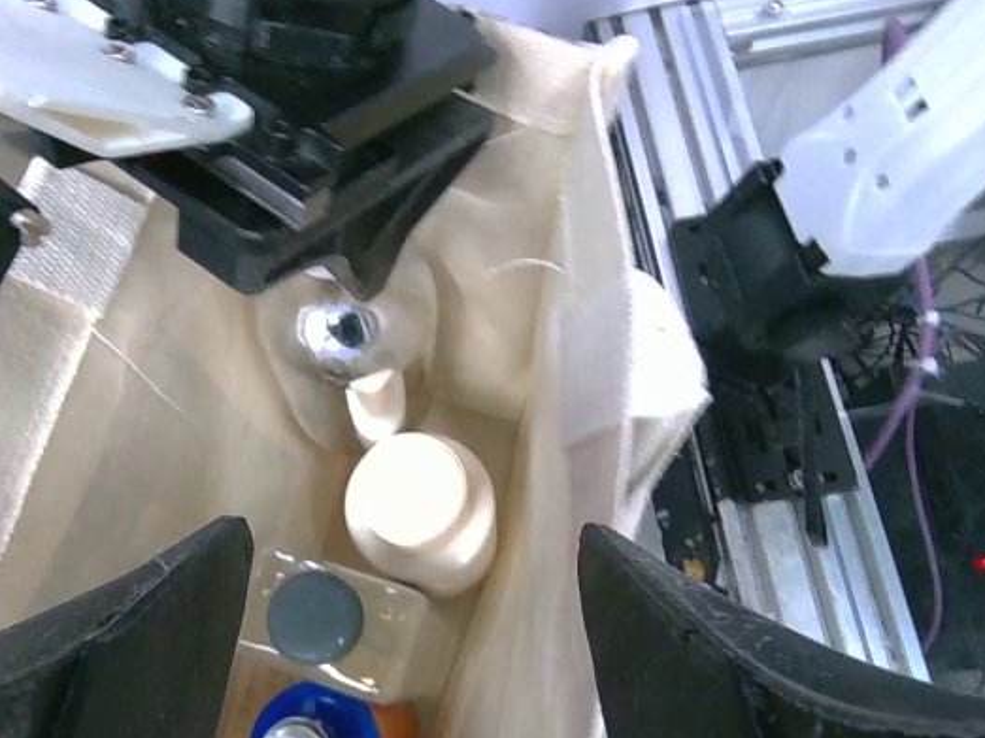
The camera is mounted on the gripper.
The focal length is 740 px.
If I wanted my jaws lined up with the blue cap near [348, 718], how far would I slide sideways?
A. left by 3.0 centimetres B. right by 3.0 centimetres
A
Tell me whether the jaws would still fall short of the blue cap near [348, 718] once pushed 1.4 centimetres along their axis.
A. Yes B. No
A
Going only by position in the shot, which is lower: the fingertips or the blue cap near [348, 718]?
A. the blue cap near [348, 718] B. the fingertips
A
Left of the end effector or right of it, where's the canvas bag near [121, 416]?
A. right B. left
B
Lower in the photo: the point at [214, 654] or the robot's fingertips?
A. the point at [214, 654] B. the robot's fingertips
A
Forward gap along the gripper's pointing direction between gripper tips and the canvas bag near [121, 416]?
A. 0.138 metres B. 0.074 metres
B
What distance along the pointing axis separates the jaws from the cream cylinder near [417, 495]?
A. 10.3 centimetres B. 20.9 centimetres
A
